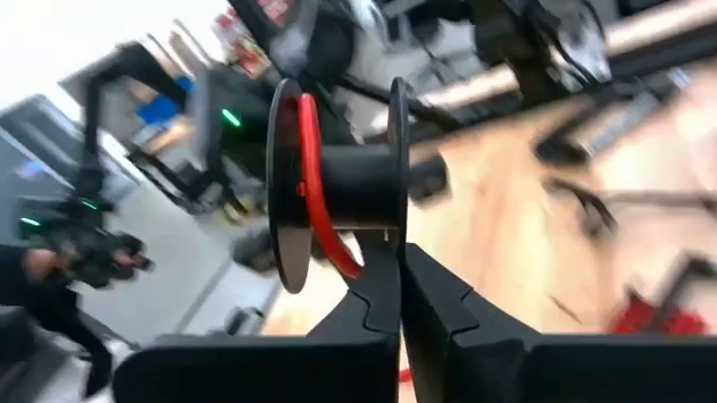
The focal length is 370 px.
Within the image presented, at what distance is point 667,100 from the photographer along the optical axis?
1.362 feet

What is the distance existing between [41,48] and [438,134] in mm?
4986

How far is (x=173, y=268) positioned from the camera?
3.023 m

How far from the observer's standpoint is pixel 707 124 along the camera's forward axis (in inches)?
14.46

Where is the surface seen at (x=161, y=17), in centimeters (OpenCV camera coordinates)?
(-242.6, -227.2, 450.2)

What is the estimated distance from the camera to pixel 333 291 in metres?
0.488

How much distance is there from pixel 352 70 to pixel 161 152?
3.680 m

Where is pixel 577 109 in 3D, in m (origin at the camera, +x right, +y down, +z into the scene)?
(0.285, -0.120, 0.475)

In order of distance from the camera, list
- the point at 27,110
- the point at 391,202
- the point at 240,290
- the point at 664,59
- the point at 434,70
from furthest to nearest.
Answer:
1. the point at 27,110
2. the point at 434,70
3. the point at 240,290
4. the point at 664,59
5. the point at 391,202

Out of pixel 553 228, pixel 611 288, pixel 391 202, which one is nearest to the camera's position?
pixel 391 202

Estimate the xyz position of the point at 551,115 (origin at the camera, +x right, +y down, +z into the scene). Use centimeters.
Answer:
(27.2, -12.2, 51.5)

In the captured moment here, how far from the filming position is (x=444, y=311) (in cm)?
6.6

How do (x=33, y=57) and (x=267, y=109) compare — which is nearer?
(x=267, y=109)

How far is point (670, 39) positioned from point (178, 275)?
310.5cm

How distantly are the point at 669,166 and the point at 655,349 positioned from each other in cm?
42.5

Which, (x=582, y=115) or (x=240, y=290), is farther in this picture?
(x=240, y=290)

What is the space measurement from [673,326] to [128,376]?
32.3 cm

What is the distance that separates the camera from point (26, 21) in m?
3.793

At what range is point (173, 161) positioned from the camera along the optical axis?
3548mm

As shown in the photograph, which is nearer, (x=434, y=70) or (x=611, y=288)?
(x=611, y=288)

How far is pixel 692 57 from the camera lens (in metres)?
0.432

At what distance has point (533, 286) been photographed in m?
0.341

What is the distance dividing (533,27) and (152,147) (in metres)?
3.353
